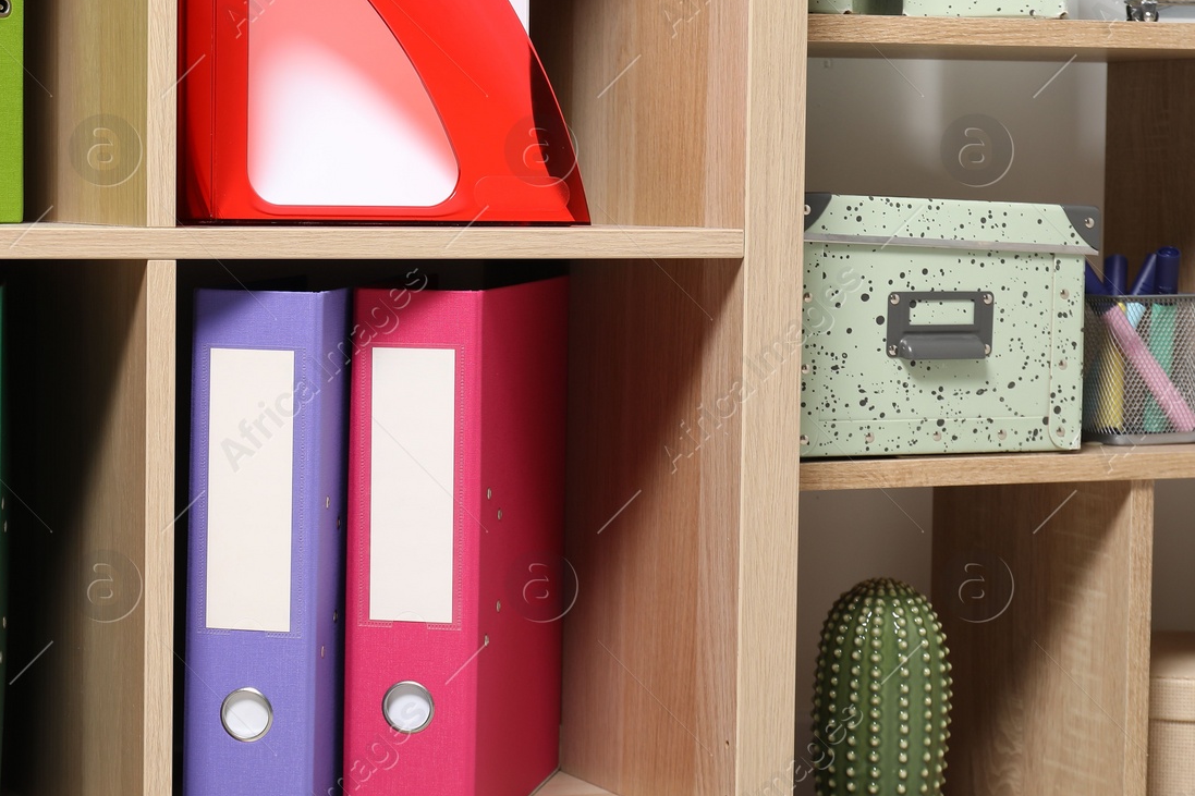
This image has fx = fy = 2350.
The span of the speckled storage box located at [941, 327] from edge to edge is 0.17 m.
